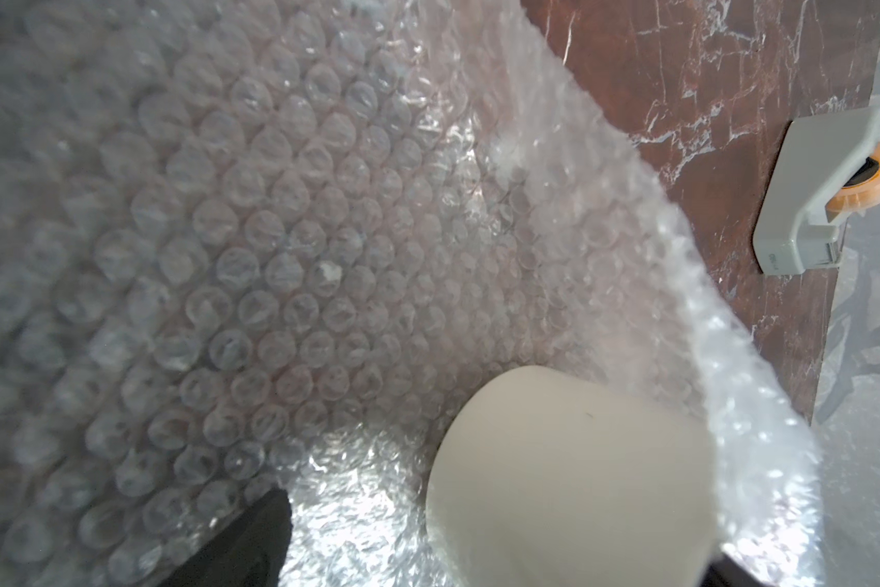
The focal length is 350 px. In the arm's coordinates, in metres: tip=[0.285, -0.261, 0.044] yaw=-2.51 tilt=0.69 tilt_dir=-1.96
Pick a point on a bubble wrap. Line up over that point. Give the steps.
Bubble wrap: at (306, 210)
Spot straight below the gripper: (404, 452)
Gap right in the image: about -0.027 m
Gap up in the image: about 0.074 m
Image right, in the arm's axes = (cos(yaw), sin(yaw)) = (cos(-2.51), sin(-2.51)) = (-0.807, -0.590)
Image up, in the arm's axes = (-sin(yaw), cos(yaw)) = (0.590, -0.807)
Move = gap right * image right + gap up * image up = -0.027 * (-0.807, -0.590) + 0.074 * (0.590, -0.807) = (0.065, -0.044) m
Target = tip + move = (0.285, -0.261) + (0.065, -0.044) = (0.350, -0.305) m
Length of the move = sqrt(0.065^2 + (-0.044)^2) = 0.078 m
Lined up already (within 0.02 m)? 0.078 >= 0.02, so no
